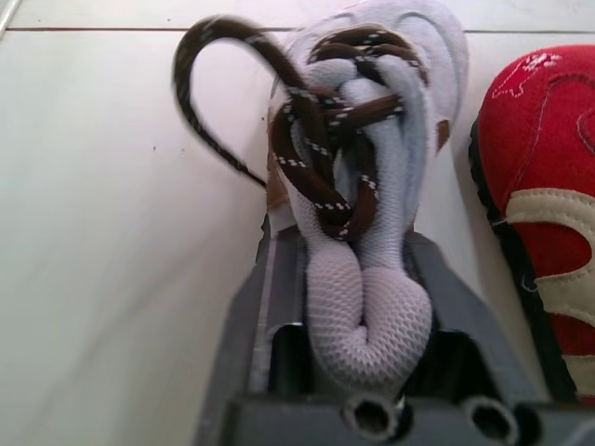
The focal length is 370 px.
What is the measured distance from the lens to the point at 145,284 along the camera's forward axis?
0.393ft

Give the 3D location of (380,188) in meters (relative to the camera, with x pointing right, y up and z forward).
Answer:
(0.015, 0.006, 0.069)

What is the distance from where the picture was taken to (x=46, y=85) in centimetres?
15.8

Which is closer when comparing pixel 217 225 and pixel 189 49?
pixel 189 49

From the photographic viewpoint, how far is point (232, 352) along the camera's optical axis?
5.6cm

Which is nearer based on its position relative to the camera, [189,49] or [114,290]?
[189,49]

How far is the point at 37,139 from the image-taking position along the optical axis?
0.146 meters

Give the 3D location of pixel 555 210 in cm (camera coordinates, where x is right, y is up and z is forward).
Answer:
(7.7, 0.3, 10.8)

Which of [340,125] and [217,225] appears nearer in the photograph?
[340,125]

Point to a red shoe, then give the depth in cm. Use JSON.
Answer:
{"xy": [544, 158], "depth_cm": 11.2}

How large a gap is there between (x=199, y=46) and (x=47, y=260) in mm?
101

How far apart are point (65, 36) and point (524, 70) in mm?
198

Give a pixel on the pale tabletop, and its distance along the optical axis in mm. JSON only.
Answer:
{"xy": [112, 233], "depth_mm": 128}

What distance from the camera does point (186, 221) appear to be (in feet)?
0.430

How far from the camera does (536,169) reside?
0.373 feet

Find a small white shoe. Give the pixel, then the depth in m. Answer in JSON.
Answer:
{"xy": [372, 280], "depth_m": 0.065}

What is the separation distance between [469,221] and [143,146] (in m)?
0.130

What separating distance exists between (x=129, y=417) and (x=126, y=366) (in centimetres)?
1.4

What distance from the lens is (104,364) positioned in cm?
10.9

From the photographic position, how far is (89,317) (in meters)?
0.115
